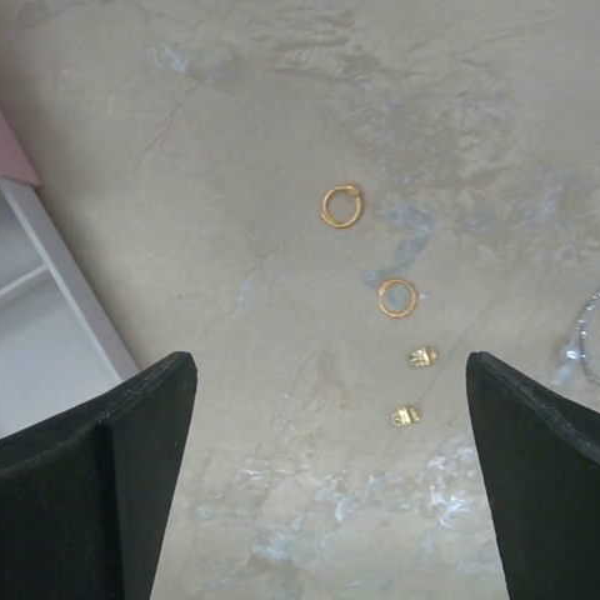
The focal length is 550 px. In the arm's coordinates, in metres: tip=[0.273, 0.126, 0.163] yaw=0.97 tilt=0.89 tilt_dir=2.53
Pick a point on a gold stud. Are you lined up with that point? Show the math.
Gold stud: pixel (404, 418)
Spot straight below the gripper: (327, 334)
Error right in the picture ≈ 0.043 m
Error up in the picture ≈ -0.047 m
Picture right, in the arm's axes = (cos(yaw), sin(yaw)) = (cos(0.97), sin(0.97)) = (0.565, 0.825)
Picture up, in the arm's axes = (-sin(yaw), cos(yaw)) = (-0.825, 0.565)
Move = error right · picture right + error up · picture up = 0.043 · (0.565, 0.825) + (-0.047) · (-0.825, 0.565) = (0.063, 0.009) m
New position = tip + move = (0.273, 0.126) + (0.063, 0.009) = (0.336, 0.135) m
Distance to move = √(0.063² + 0.009²) = 0.064 m
Lined up (within 0.02 m)? 0.064 ≥ 0.02, so no
